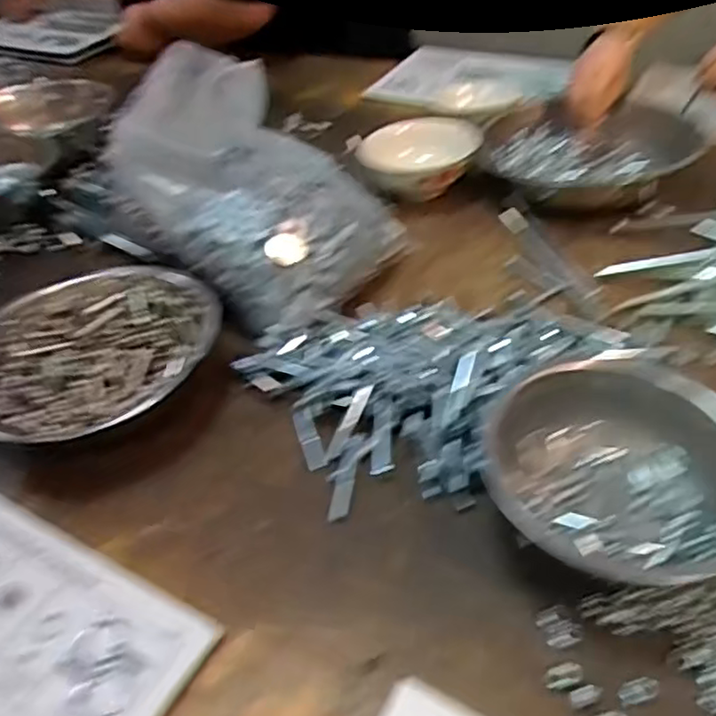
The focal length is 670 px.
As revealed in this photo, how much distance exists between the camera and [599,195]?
777 mm

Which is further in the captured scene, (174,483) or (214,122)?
(214,122)

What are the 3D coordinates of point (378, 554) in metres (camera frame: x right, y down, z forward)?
(0.015, 0.140, 0.473)

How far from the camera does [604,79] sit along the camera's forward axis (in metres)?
0.849

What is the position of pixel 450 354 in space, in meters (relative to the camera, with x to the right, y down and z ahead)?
(0.075, -0.003, 0.539)

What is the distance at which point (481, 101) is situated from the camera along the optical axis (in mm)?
993

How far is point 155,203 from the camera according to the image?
2.119ft

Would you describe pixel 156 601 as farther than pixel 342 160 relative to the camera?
No

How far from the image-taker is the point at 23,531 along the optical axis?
0.496m

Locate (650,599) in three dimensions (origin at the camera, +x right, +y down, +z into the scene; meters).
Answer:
(0.185, 0.153, 0.422)

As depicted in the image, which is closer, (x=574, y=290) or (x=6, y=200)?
(x=574, y=290)

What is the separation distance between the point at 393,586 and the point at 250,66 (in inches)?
22.39

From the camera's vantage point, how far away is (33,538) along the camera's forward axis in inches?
19.35

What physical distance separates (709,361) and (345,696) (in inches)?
16.53

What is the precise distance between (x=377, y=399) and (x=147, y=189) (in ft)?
1.006

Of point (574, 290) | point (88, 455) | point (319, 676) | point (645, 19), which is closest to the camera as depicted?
point (319, 676)

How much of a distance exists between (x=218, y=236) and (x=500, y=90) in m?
0.579

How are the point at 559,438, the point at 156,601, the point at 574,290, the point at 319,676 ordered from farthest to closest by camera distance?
the point at 574,290 > the point at 559,438 > the point at 156,601 > the point at 319,676

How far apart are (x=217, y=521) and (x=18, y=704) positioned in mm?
165

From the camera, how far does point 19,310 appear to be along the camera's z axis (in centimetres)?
62.5

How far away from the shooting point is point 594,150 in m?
0.891

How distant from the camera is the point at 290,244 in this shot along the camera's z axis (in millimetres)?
626

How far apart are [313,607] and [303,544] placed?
50 millimetres
